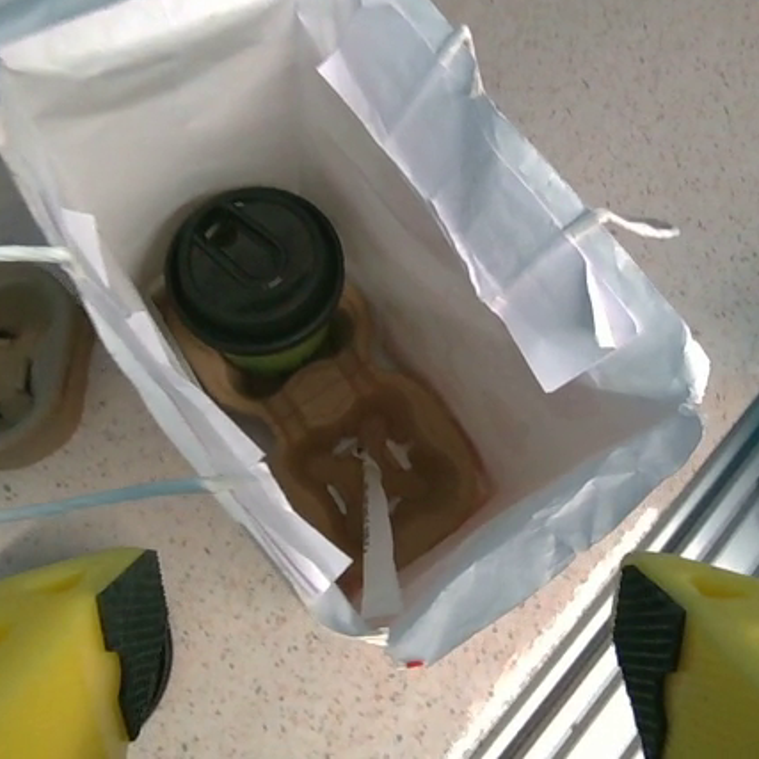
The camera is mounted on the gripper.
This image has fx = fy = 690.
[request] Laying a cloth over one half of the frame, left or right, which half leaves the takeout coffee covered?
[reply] Left
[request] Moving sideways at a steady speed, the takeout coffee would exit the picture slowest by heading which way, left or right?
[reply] Right
